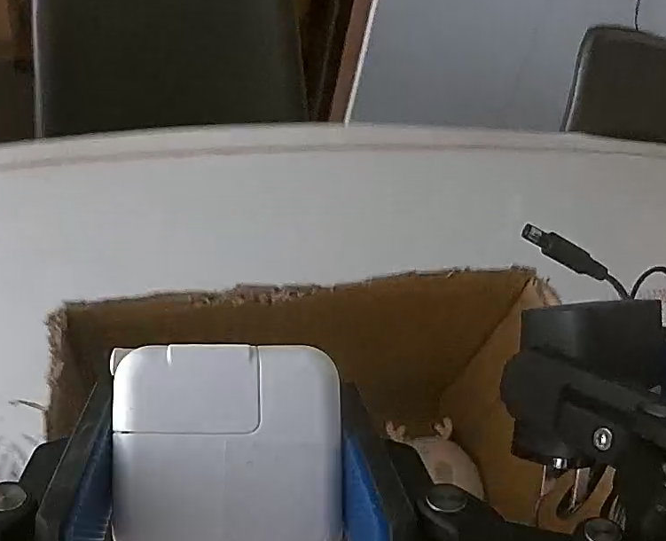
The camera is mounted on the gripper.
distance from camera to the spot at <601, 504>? 15.8 centimeters
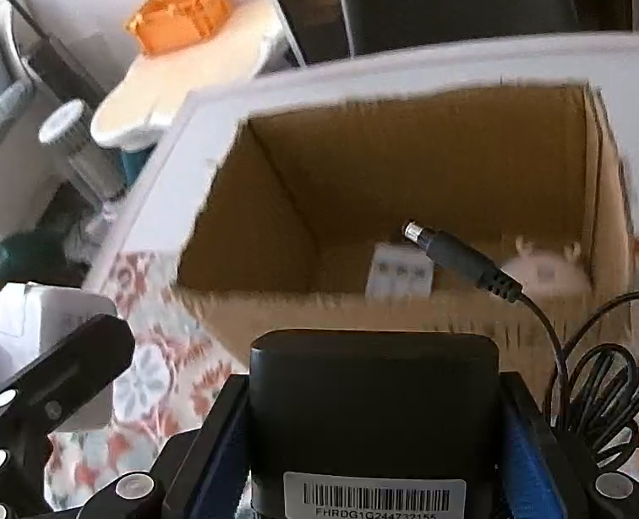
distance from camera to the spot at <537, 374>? 24.4 centimeters
